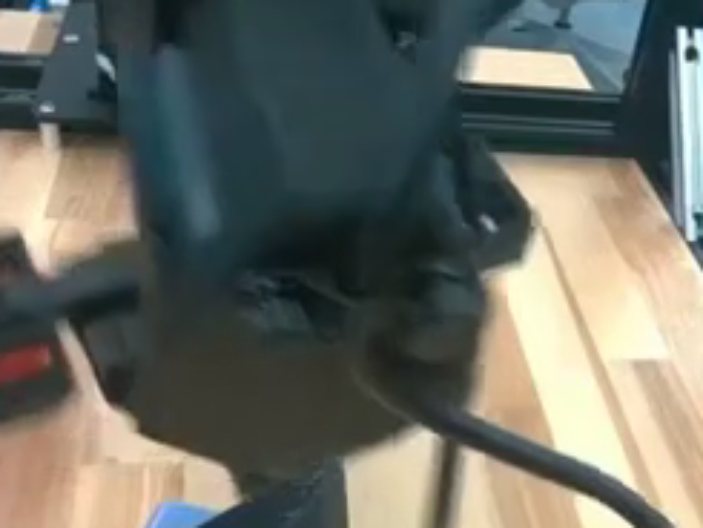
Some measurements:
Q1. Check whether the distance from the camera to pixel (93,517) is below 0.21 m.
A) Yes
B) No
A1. B) No

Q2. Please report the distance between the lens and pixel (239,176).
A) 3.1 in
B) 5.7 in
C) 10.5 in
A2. B) 5.7 in

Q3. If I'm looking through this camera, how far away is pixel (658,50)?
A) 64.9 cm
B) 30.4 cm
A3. A) 64.9 cm

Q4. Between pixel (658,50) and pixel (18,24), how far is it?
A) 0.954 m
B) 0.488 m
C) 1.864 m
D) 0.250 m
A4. B) 0.488 m

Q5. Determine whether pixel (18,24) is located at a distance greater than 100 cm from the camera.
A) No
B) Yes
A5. A) No

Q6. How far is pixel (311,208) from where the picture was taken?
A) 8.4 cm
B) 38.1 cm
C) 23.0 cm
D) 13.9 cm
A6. D) 13.9 cm

